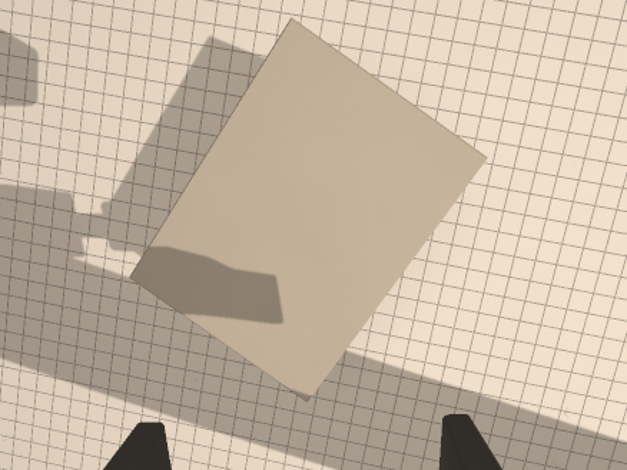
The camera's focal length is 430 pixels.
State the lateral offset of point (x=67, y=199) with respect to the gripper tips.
5.9 inches to the left.
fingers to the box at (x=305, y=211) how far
3.8 inches.
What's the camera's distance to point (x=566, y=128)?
9.0 inches.
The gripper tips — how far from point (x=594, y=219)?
8.4 inches.
